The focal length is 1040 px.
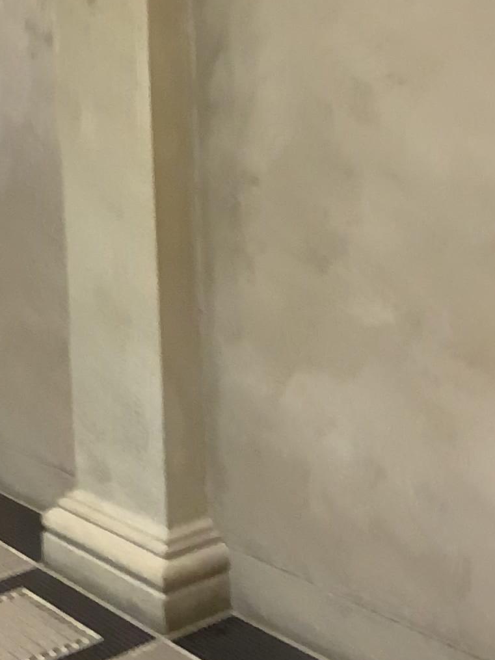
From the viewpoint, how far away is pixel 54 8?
3.43m

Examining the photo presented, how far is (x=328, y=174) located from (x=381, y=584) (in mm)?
1133

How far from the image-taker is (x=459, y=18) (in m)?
2.46

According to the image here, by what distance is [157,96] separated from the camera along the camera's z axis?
123 inches

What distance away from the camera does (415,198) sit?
2.64 m

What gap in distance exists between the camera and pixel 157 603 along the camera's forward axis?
3351 mm

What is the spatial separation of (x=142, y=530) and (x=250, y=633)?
0.46 meters

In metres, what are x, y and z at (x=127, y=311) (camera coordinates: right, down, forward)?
(-0.38, -0.06, 3.34)

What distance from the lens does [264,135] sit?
3016mm

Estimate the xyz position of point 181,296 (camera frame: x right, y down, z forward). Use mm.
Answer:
(-210, -107, 3323)

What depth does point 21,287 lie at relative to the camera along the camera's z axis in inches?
166

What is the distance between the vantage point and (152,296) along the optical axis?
324 cm

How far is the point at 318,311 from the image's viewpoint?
2973 millimetres

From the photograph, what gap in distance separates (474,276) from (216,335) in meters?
1.03

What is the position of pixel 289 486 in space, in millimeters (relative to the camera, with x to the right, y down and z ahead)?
(122, 465, 3174)
